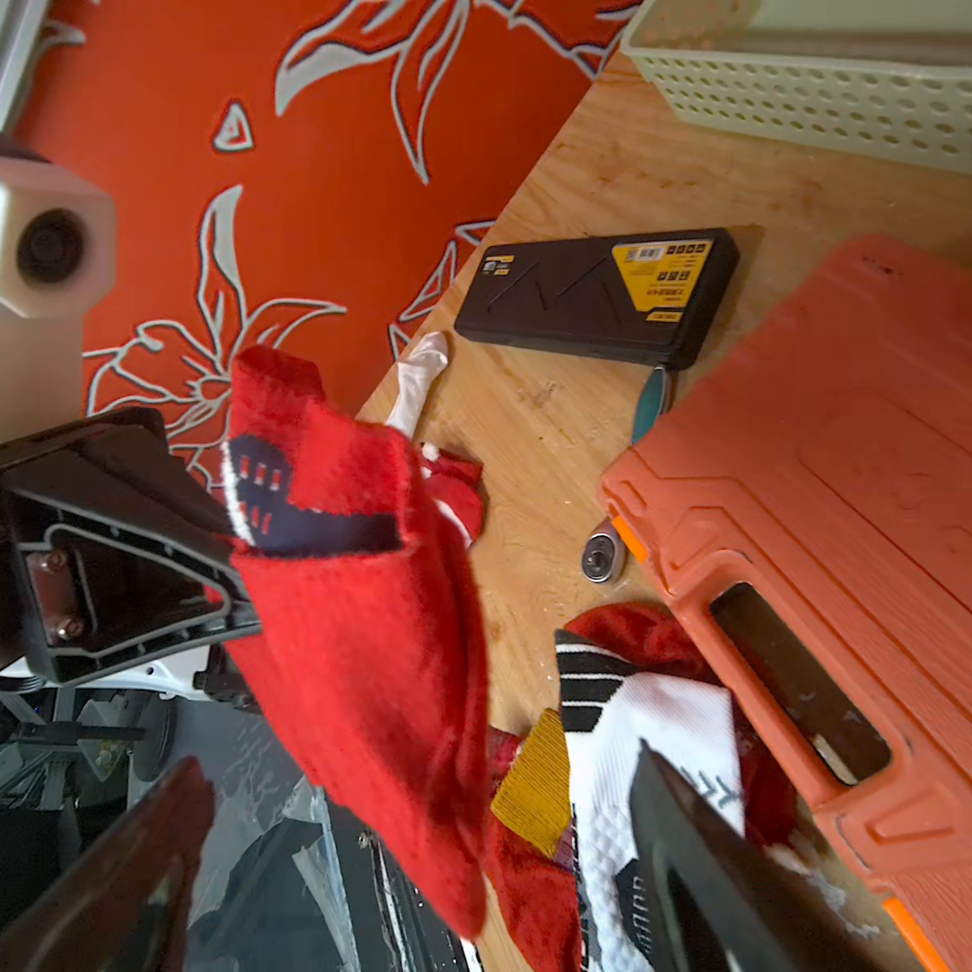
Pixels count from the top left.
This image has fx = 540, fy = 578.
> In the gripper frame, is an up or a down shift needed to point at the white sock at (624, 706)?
Down.
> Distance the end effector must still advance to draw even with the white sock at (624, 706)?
Around 5.6 inches.
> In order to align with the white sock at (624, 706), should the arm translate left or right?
Right.
